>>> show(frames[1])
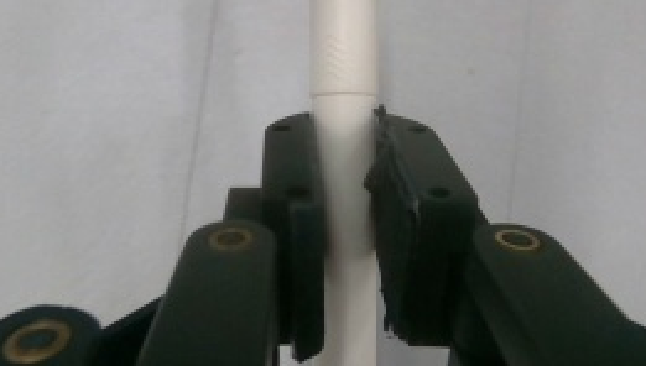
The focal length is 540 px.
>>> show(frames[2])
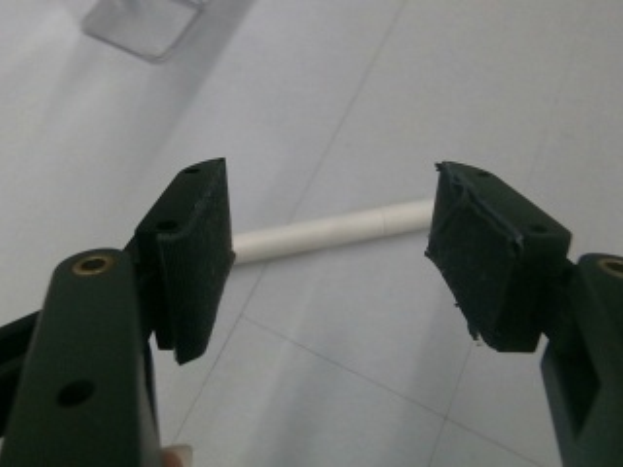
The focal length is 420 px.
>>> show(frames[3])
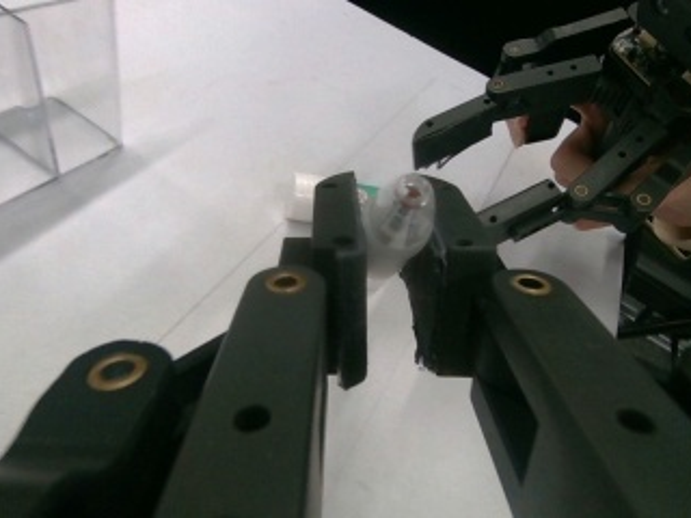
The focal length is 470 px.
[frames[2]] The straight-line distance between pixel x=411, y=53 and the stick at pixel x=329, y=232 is 107 mm.
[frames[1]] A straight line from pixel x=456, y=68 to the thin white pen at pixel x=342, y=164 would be 63 mm long.
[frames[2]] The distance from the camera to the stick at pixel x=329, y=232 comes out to 187 mm.
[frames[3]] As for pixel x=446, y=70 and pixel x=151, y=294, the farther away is pixel x=446, y=70.
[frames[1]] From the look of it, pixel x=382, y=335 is 149 mm from the camera.
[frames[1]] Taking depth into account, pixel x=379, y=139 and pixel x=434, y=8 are 66 mm apart.
